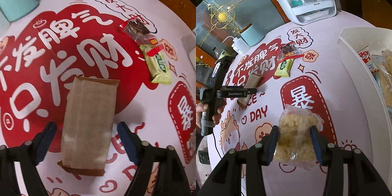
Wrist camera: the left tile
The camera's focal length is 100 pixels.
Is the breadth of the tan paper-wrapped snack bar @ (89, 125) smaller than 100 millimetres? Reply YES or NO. YES
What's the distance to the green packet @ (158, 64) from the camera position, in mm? About 114 millimetres.
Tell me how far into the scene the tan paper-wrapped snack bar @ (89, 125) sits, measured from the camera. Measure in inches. I'd say 4.1 inches.
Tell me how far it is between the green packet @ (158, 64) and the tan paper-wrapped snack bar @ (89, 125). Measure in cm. Roughly 13.4 centimetres.
